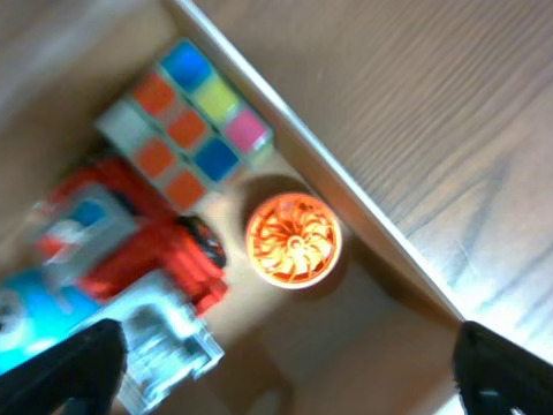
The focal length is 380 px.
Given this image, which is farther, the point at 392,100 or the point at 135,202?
the point at 392,100

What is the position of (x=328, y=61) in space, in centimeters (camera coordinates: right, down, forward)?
(3.2, -8.8, 22.6)

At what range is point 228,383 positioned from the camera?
0.23m

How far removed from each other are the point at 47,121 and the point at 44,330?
3.62 inches

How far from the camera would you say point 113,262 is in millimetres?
156

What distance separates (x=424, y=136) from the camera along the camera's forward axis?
228 millimetres

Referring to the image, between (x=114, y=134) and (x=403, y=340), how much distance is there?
0.17m

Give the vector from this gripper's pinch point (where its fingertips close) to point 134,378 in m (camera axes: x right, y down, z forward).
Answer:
(-0.054, 0.030, 0.045)

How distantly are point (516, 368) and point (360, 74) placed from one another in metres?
0.19

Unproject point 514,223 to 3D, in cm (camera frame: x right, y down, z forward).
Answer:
(15.0, 1.0, 23.0)

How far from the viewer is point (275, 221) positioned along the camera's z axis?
0.20 meters

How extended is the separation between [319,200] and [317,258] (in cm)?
3.8

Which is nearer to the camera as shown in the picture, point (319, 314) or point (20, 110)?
point (20, 110)

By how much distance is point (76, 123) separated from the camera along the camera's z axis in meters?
0.17

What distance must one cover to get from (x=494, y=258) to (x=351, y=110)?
0.13m

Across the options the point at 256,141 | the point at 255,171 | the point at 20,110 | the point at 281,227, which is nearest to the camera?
the point at 20,110

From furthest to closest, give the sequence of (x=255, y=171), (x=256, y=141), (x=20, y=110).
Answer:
1. (x=255, y=171)
2. (x=256, y=141)
3. (x=20, y=110)

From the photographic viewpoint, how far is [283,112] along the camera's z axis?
12.8cm

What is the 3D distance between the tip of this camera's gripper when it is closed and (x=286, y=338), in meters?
0.14

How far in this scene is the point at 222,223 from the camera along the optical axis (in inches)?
8.89

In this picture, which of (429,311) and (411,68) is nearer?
(429,311)

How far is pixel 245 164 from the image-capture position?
0.17 m

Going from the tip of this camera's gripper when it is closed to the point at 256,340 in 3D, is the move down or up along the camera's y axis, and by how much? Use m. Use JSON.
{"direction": "down", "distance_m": 0.047}

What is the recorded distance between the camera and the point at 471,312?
232 millimetres

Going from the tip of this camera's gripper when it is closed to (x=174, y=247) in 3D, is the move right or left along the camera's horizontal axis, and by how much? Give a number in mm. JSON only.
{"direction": "left", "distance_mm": 47}

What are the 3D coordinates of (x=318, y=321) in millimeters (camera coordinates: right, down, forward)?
(26, 69, 228)

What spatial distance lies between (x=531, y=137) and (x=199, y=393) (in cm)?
26.0
